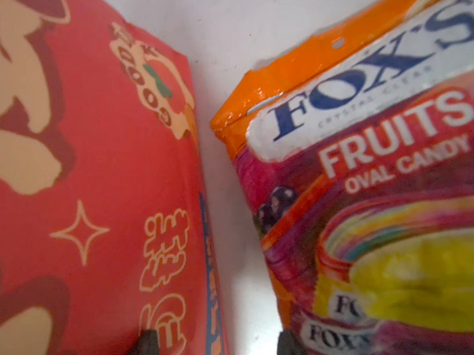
### Is a leftward sweep from the image centre the one that risks meeting the orange candy pack at 405,138?
No

### Suppose the picture is rotated 360 degrees. Which side of the gripper would the orange candy pack at 405,138 then be on, left or right?
Right

### Reading the image from its top edge downward, does the large red packet at 28,230 come before the orange candy pack at 405,138?
No

### Which thirds line could the large red packet at 28,230 reach without crossing the centre of the frame: right or left?
Left

### In a NumPy image array indexed as img[row, col] with row 0 at the top, is the row index of the large red packet at 28,230 larger than that of the orange candy pack at 405,138?
Yes

